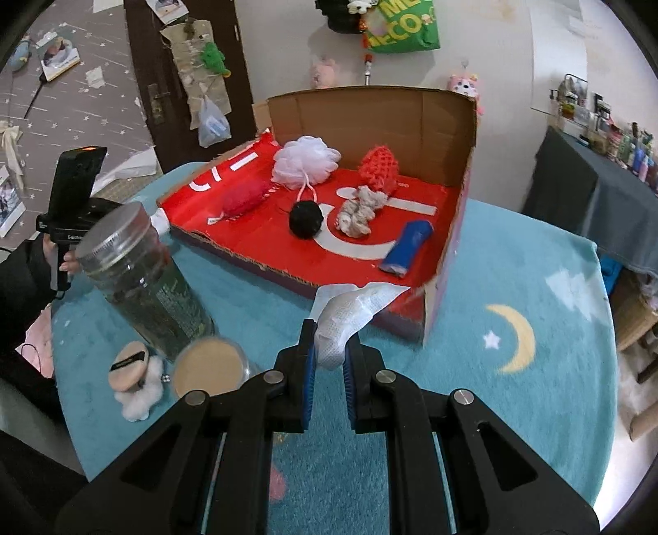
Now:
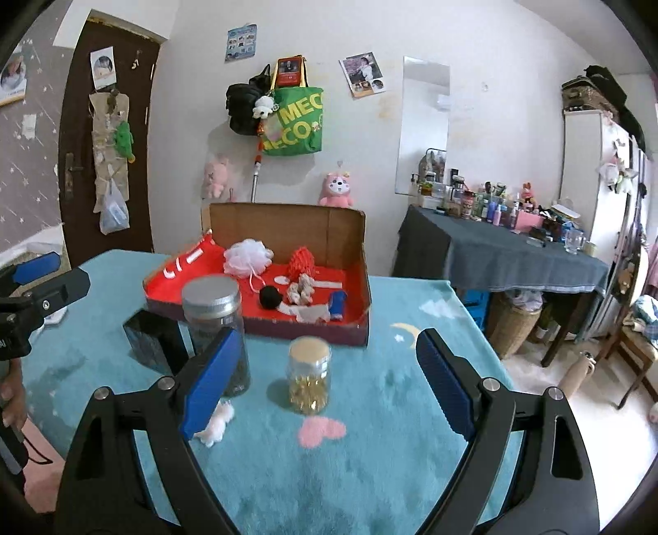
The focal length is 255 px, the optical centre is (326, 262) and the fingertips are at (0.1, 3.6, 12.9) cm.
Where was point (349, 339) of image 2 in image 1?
[389, 324]
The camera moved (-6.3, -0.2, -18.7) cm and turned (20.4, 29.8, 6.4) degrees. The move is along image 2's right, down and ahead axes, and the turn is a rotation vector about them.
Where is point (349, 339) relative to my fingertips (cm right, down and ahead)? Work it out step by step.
In image 1: (389, 324)
Lens distortion: small
Corrected for the turn = (389, 324) rotated by (-20.4, -29.8, -6.4) degrees = (265, 435)
Shift in y = 435 - 339 = 96 px
Pixels from centre = 435 - 262 = 173 px
Depth = (focal length * move down - pixels from centre * move ahead) / shift = (255 * (-0.2) - 173 * (-18.7)) / 96 = (-51 - (-3235.1)) / 96 = 3184.1 / 96 = 33.2 cm
Right of the camera ≈ 3.1 cm
Down from the camera ≈ 10.4 cm
From the fingertips = (right, down, depth) - fingertips = (3.1, 10.4, 33.2) - (0.1, 3.6, 12.9) = (3.0, 6.8, 20.3) cm
Is that point where the fingertips would close? no
